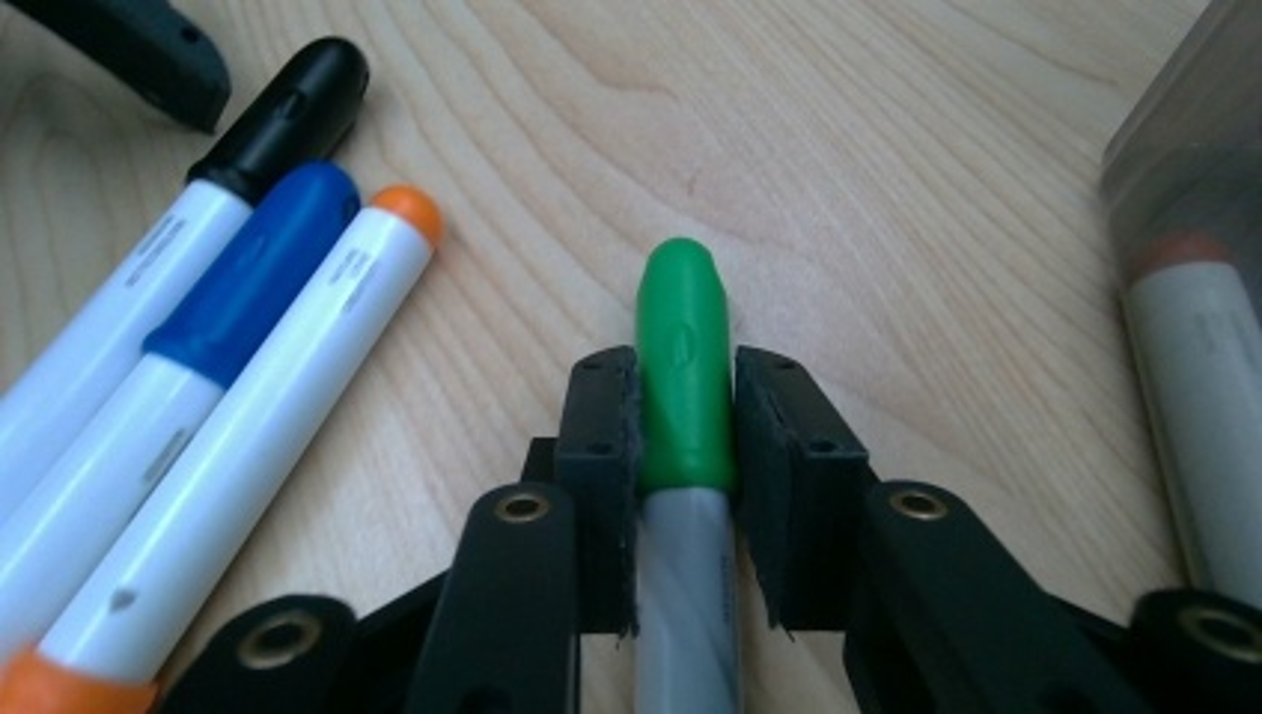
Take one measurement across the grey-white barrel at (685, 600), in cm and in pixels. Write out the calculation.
True size: about 1.1 cm
Endpoints: (637, 602), (732, 599)
Apparent size = sqrt((732 - 637)^2 + (602 - 599)^2) = 95 px
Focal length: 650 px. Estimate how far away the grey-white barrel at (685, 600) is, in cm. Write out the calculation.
Distance from the camera = focal length * true size / apparent size = 650 * 1.1 / 95 = 7.5 cm
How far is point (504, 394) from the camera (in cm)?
11.6
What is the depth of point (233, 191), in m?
0.119
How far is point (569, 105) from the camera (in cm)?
15.1
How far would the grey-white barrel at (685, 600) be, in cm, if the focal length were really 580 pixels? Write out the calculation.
Distance from the camera = focal length * true size / apparent size = 580 * 1.1 / 95 = 6.7 cm
